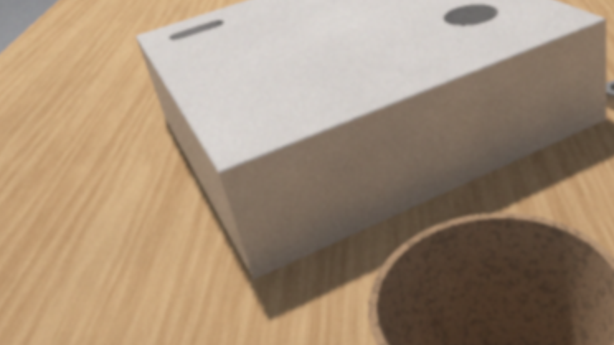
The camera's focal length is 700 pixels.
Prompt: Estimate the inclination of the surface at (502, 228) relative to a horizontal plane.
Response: 79 deg

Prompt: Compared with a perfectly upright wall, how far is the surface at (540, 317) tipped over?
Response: 12 deg

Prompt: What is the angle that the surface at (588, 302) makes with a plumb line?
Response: 11 deg

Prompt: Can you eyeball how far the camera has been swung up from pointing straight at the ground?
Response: 57 deg

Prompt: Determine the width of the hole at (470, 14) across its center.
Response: 2.2 centimeters

